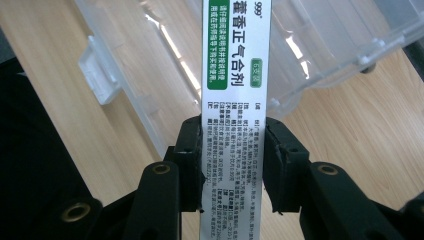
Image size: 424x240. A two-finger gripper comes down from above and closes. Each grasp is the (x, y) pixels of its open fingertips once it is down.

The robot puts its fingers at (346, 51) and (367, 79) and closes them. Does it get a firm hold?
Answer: Yes

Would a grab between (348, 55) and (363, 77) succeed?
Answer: Yes

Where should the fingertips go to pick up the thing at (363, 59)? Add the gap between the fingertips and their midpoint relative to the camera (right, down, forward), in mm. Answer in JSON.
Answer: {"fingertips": [[344, 52], [376, 77]], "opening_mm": 75, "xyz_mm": [271, -100, 392]}

